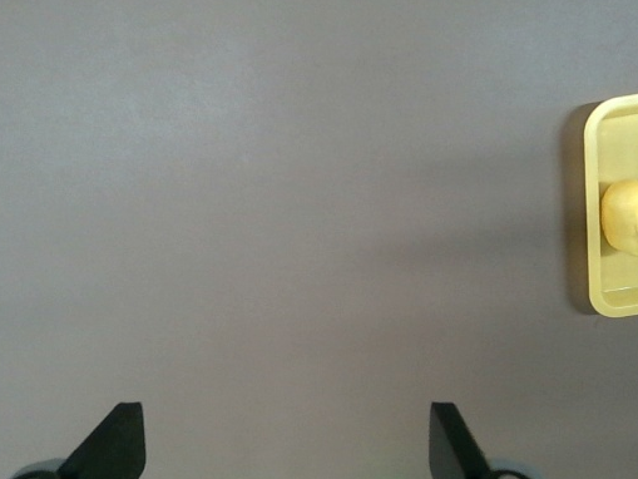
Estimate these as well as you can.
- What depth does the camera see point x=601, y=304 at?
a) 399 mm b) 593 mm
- b)
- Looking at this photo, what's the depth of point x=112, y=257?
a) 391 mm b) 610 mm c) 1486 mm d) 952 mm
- b)
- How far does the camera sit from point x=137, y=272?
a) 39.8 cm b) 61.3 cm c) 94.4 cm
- b)
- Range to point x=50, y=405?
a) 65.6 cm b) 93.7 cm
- a)
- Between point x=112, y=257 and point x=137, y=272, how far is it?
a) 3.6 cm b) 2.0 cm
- a)
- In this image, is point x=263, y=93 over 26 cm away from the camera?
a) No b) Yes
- b)
